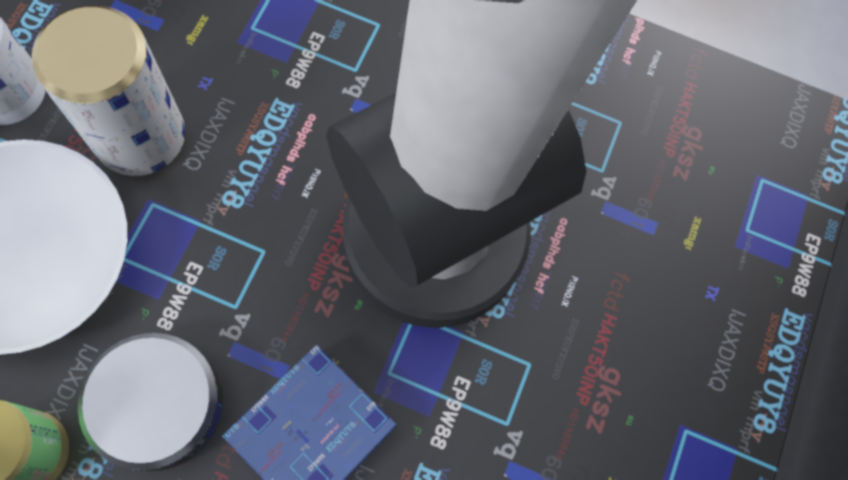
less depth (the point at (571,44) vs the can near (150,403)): The point at (571,44).
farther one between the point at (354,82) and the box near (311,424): The point at (354,82).
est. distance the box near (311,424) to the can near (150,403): 10 centimeters.
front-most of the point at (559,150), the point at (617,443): The point at (559,150).
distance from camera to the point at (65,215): 58 centimeters.
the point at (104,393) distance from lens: 51 centimeters.
